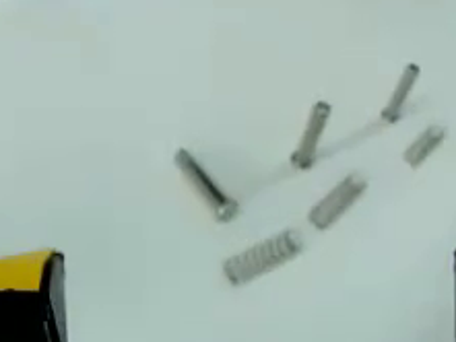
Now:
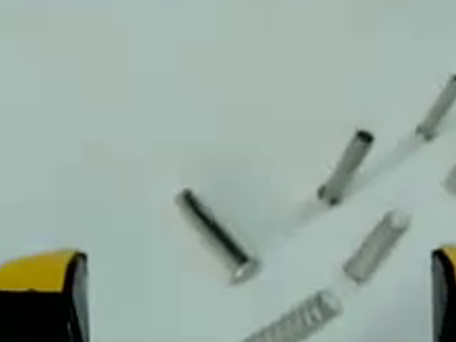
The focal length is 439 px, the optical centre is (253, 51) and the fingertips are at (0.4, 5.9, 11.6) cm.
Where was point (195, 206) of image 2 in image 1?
[189, 159]
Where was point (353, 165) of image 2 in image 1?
[317, 132]
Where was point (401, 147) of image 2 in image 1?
[368, 127]
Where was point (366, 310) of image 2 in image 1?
[324, 249]
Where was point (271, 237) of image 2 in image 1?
[249, 188]
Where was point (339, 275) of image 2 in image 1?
[304, 220]
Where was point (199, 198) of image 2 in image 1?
[191, 154]
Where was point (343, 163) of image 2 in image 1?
[309, 131]
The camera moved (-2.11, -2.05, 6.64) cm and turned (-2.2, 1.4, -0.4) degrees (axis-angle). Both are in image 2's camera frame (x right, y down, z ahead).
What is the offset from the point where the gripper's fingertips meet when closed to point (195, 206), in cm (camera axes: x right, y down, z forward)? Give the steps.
In image 1: (189, 159)
Lens distortion: small
Without the rotation = (189, 159) rotated by (2.2, -1.4, 0.4) degrees = (178, 141)
Shift in y = 141 − 206 = -65 px
Pixels from centre = 141 − 51 = 90 px
Depth = (focal length × move down − pixels from centre × move ahead) / shift = (439 × (-2.05) − 90 × 6.64) / (-65) = (-899.95 − 597.6) / (-65) = -1497.55 / (-65) = 23.0 cm
Right of the camera ≈ -3.2 cm
Down from the camera ≈ 8.6 cm
Offset = (right, down, depth) − fingertips = (-3.2, 8.6, 23.0) − (0.4, 5.9, 11.6) = (-3.6, 2.7, 11.4) cm
If I closed now, would that point be between the fingertips? no
